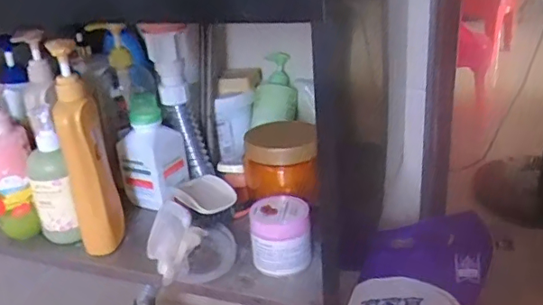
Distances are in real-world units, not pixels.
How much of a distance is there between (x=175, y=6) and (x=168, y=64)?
91mm

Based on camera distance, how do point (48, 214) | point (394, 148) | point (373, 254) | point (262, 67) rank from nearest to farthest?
point (48, 214)
point (373, 254)
point (262, 67)
point (394, 148)

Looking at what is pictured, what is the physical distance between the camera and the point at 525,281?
153.9cm

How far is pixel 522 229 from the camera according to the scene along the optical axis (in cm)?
145.5

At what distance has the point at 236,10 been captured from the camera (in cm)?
73.2

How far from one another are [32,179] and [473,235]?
25.49 inches

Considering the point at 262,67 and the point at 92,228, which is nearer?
the point at 92,228

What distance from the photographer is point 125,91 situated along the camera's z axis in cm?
83.7

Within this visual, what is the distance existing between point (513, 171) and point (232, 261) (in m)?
1.444

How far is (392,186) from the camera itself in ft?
4.359

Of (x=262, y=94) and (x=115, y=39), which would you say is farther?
(x=262, y=94)

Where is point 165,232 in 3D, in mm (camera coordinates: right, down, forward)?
(-126, 95, 643)

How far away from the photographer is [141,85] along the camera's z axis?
0.851m

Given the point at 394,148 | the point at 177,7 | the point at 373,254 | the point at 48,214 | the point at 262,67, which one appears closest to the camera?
the point at 48,214

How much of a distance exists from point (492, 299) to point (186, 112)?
1.184 metres

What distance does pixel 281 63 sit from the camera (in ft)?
3.150

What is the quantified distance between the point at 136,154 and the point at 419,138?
621mm

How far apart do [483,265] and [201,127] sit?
489 millimetres

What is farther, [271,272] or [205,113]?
[205,113]

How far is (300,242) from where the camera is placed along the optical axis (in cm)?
60.8

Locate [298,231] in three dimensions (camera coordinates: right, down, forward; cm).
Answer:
(3.0, 8.8, 60.5)

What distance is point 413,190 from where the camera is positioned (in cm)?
133.4

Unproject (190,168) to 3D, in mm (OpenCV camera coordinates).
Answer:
(-123, 24, 820)
